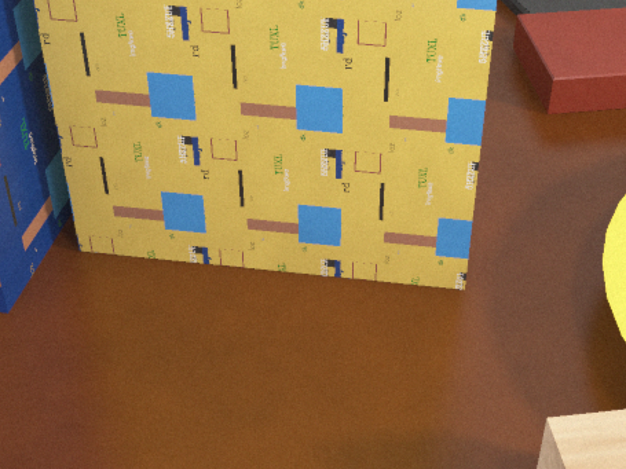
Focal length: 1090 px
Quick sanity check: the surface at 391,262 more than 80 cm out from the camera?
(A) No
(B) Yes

A

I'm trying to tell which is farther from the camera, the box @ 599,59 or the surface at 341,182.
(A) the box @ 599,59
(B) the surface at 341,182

A

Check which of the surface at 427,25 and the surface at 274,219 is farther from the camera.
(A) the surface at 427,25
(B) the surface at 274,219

B

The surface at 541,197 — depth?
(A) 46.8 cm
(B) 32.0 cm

A

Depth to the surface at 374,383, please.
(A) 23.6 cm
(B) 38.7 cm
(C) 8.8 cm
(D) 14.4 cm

B

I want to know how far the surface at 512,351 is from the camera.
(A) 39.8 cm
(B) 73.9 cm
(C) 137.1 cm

A

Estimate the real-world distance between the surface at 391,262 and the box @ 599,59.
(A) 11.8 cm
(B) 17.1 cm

B

